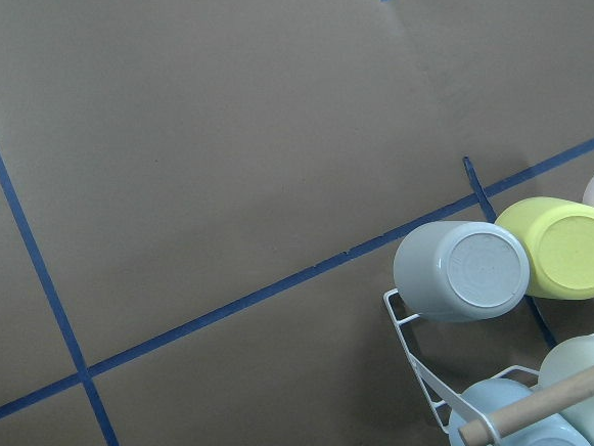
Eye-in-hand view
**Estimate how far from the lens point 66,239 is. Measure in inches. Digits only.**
17.5

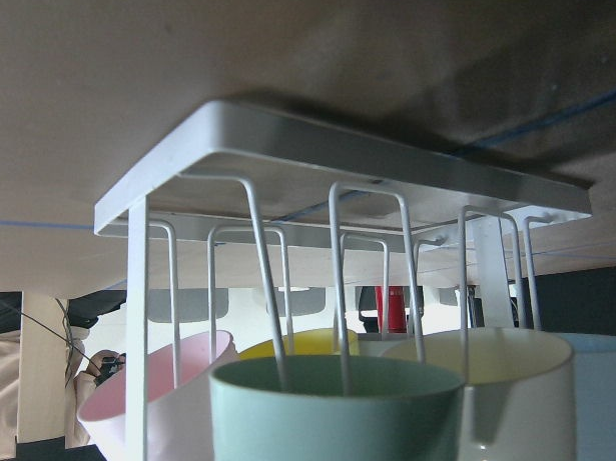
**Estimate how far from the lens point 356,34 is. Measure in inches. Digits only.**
4.0

